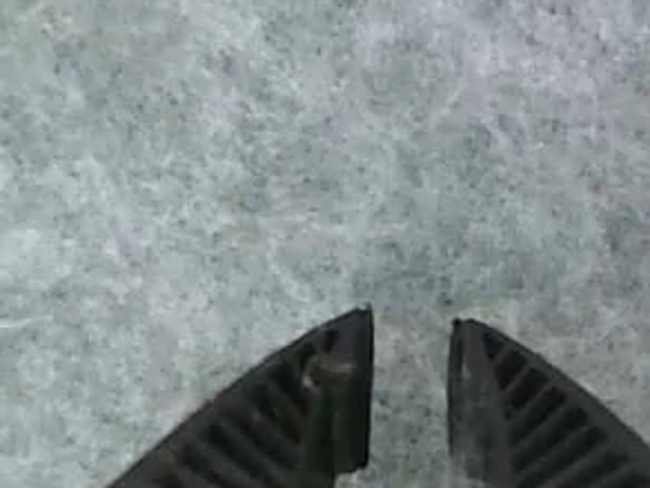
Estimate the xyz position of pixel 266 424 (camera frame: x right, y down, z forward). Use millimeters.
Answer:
(-6, 19, 112)

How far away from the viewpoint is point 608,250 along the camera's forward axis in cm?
17.0

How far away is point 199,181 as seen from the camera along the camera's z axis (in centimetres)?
17.3

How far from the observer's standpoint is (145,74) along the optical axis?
174 millimetres

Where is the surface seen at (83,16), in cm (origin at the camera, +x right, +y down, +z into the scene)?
(-4.0, -3.8, 17.5)

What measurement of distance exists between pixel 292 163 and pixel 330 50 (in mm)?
21

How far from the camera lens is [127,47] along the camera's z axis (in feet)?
0.571

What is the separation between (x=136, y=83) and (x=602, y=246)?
0.275ft

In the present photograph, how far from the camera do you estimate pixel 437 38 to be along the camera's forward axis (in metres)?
0.173

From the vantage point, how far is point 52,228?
0.173 meters

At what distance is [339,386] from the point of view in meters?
0.119

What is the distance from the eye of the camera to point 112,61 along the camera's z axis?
6.85 inches

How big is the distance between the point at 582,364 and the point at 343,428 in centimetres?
6.4

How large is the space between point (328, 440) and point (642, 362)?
7.3 cm

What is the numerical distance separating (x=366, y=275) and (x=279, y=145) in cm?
2.6

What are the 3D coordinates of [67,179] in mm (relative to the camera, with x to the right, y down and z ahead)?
(-42, -11, 174)

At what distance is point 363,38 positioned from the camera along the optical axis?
0.568 feet

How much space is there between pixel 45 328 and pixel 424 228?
6.3 cm
